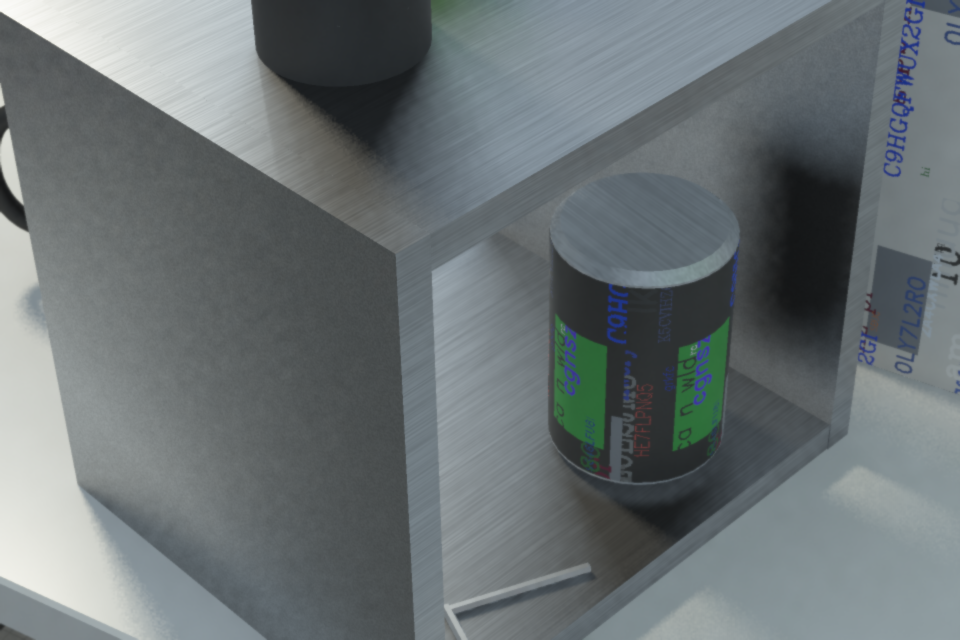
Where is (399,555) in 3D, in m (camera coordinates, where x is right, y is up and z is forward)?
(-0.027, -0.078, 0.660)

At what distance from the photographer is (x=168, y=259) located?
0.685m

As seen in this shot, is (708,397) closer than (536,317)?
Yes

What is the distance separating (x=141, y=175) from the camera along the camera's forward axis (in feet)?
2.201

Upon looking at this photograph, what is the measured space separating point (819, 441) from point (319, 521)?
25.2 centimetres

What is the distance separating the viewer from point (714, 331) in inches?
30.52

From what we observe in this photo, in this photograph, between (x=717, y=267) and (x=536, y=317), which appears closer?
(x=717, y=267)

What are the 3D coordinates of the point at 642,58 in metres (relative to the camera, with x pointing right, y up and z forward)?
(0.054, 0.087, 0.662)

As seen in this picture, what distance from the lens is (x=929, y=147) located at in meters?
0.815

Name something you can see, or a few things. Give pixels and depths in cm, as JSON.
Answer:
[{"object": "hex key", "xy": [507, 594], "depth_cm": 76.5}]

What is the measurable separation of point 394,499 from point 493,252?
31.3cm

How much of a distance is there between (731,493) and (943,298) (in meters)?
0.132

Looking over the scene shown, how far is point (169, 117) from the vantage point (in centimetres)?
63.9

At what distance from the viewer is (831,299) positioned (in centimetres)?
80.8

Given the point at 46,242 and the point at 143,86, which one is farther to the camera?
the point at 46,242

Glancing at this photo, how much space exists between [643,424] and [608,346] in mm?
41

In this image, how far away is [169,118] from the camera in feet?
2.096

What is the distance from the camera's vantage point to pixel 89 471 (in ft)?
2.708
